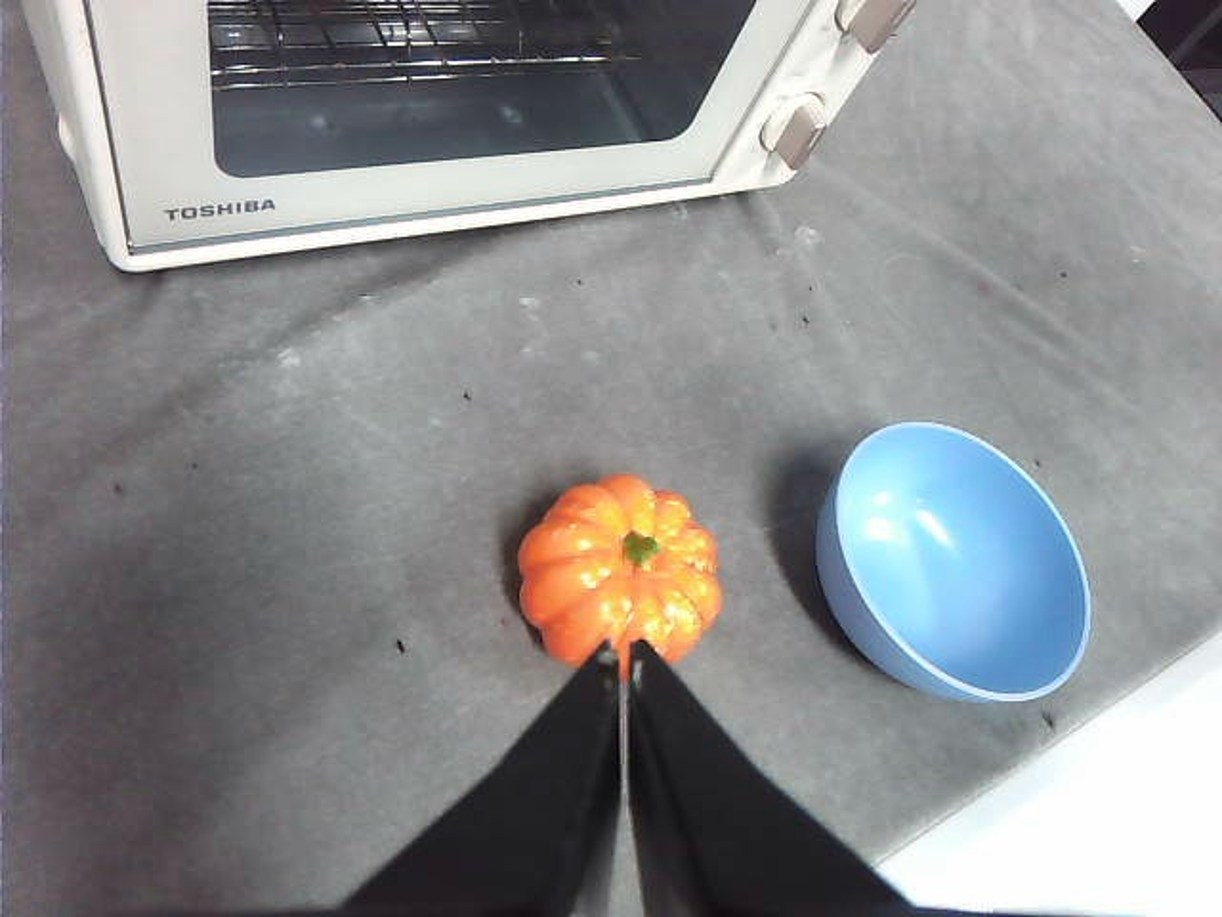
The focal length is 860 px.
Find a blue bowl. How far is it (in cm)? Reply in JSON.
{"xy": [951, 577], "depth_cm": 45.4}
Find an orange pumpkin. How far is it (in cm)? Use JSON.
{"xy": [617, 564], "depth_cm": 34.4}
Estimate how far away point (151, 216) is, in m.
0.334
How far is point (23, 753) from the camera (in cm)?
28.5
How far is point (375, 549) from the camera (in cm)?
35.9
